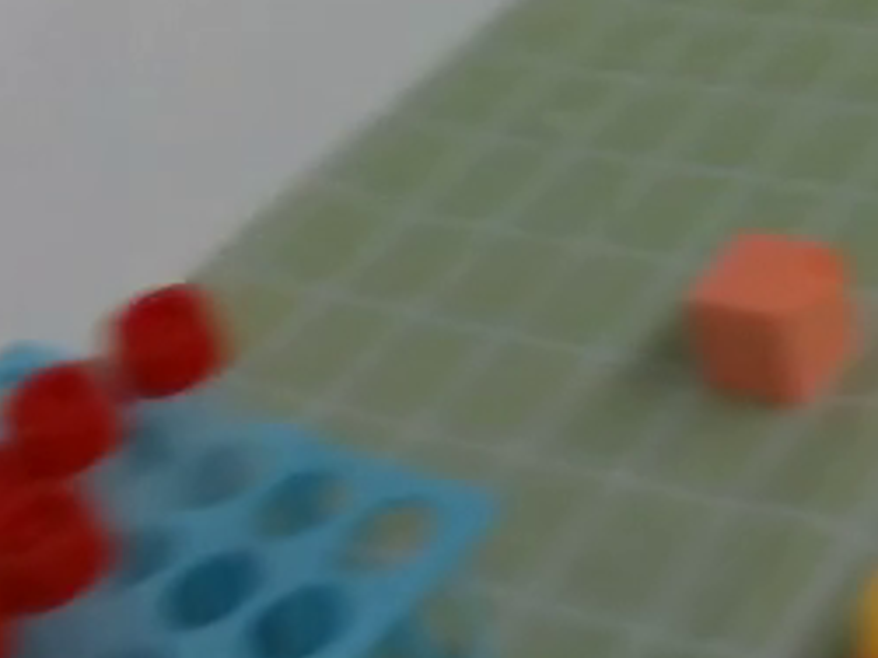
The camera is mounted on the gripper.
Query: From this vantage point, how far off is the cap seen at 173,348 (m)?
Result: 0.545m.
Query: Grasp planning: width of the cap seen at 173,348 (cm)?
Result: 2.9cm.
